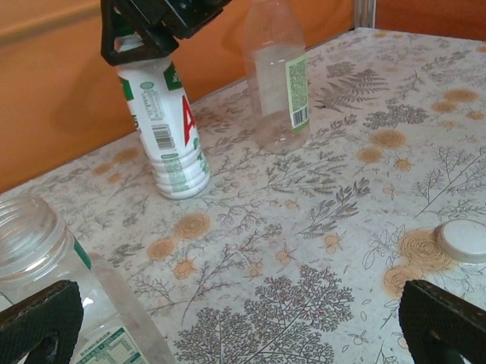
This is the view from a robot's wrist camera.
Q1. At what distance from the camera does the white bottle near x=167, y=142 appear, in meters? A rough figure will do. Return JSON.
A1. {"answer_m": 0.34}

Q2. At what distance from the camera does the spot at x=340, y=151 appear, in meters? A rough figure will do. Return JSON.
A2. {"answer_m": 0.41}

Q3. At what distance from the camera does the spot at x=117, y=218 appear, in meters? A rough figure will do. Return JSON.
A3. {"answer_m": 0.38}

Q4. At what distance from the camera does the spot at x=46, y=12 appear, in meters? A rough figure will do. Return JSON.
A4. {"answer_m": 0.45}

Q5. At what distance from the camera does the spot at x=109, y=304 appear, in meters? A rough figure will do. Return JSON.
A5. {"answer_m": 0.18}

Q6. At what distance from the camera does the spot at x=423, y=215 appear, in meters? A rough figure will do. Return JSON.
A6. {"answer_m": 0.31}

